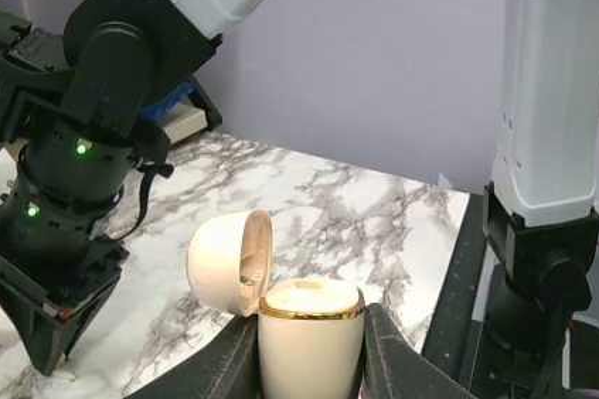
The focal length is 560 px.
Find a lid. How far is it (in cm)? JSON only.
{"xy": [230, 251], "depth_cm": 11.4}
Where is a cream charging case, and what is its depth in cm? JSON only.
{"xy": [312, 317], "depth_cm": 10.7}
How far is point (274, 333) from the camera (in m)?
0.108
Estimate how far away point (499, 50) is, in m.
0.645
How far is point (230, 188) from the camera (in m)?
0.657
